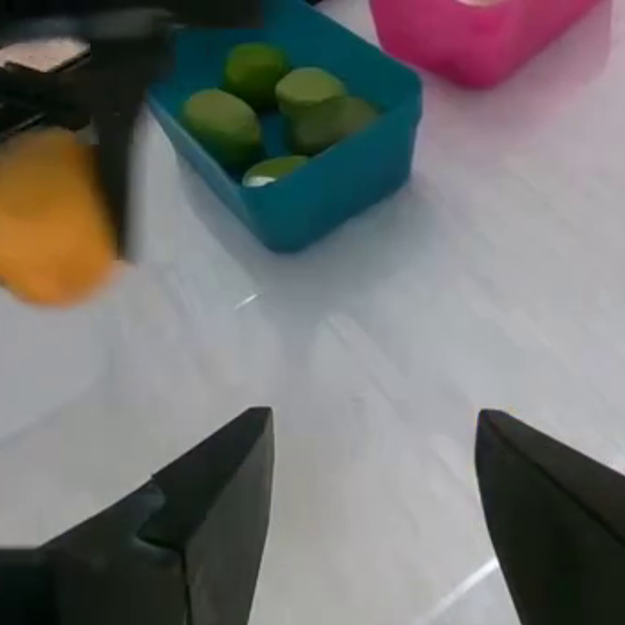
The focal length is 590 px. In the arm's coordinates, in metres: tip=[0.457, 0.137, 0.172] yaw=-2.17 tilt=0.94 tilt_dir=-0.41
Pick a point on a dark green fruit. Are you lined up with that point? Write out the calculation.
Dark green fruit: pixel (340, 116)
Going straight down, the gripper lands at: (447, 577)
Gap right in the picture ~ -0.033 m
Gap up in the picture ~ 0.251 m
Picture right, in the arm's axes = (cos(yaw), sin(yaw)) = (cos(-2.17), sin(-2.17)) = (-0.564, -0.826)
Picture up, in the arm's axes = (-sin(yaw), cos(yaw)) = (0.826, -0.564)
Move = gap right * picture right + gap up * picture up = -0.033 * (-0.564, -0.826) + 0.251 * (0.826, -0.564) = (0.226, -0.114) m
Goal = tip + move = (0.457, 0.137) + (0.226, -0.114) = (0.683, 0.023) m
Length of the move = sqrt(0.226**2 + (-0.114)**2) = 0.253 m
Lined up (within 0.02 m)? 0.253 >= 0.02, so no
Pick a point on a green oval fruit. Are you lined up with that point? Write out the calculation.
Green oval fruit: pixel (219, 118)
Going straight down, the gripper lands at: (447, 577)
Gap right in the picture ~ -0.113 m
Gap up in the picture ~ 0.272 m
Picture right, in the arm's axes = (cos(yaw), sin(yaw)) = (cos(-2.17), sin(-2.17)) = (-0.564, -0.826)
Picture up, in the arm's axes = (-sin(yaw), cos(yaw)) = (0.826, -0.564)
Move = gap right * picture right + gap up * picture up = -0.113 * (-0.564, -0.826) + 0.272 * (0.826, -0.564) = (0.288, -0.060) m
Goal = tip + move = (0.457, 0.137) + (0.288, -0.060) = (0.745, 0.077) m
Length of the move = sqrt(0.288**2 + (-0.060)**2) = 0.294 m
Lined up (within 0.02 m)? 0.294 >= 0.02, so no
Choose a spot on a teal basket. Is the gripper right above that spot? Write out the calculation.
Teal basket: pixel (295, 208)
Going straight down, the gripper lands at: (447, 577)
Gap right in the picture ~ -0.062 m
Gap up in the picture ~ 0.188 m
Picture right, in the arm's axes = (cos(yaw), sin(yaw)) = (cos(-2.17), sin(-2.17)) = (-0.564, -0.826)
Picture up, in the arm's axes = (-sin(yaw), cos(yaw)) = (0.826, -0.564)
Move = gap right * picture right + gap up * picture up = -0.062 * (-0.564, -0.826) + 0.188 * (0.826, -0.564) = (0.190, -0.055) m
Goal = tip + move = (0.457, 0.137) + (0.190, -0.055) = (0.647, 0.082) m
Length of the move = sqrt(0.190**2 + (-0.055)**2) = 0.198 m
Lined up (within 0.02 m)? 0.198 >= 0.02, so no
